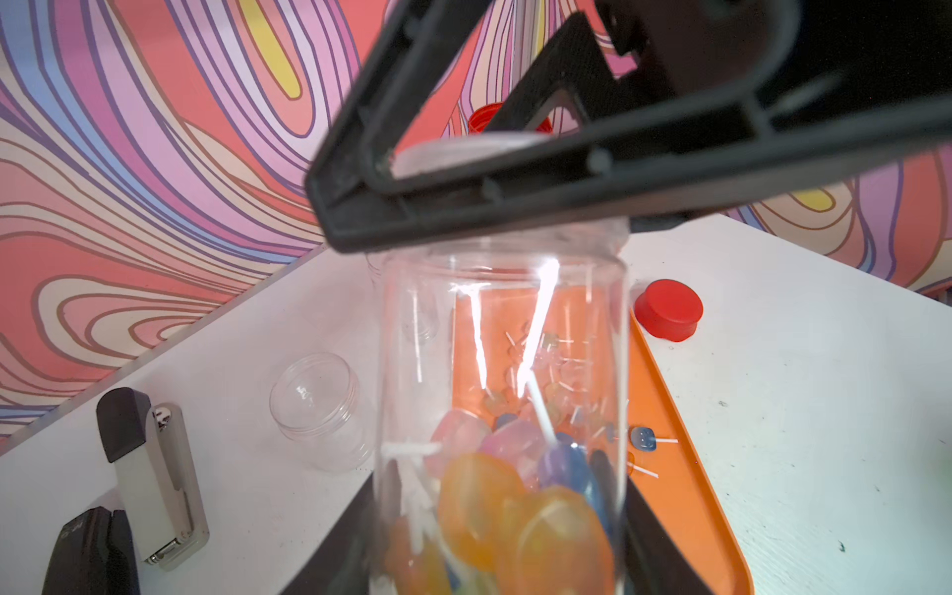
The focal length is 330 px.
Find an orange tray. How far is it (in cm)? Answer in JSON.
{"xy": [679, 494], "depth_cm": 29.4}
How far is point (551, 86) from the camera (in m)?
0.107
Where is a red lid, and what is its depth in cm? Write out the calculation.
Position in the image: (669, 308)
Endpoints: (656, 336), (680, 282)
Size in the image = sqrt((680 - 656)^2 + (336 - 282)^2) = 59 px
True size ≈ 7.1 cm
Distance from the camera = focal length * true size / size in the image = 330 * 7.1 / 59 = 39.7 cm
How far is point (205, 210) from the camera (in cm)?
40.1
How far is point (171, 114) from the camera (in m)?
0.343
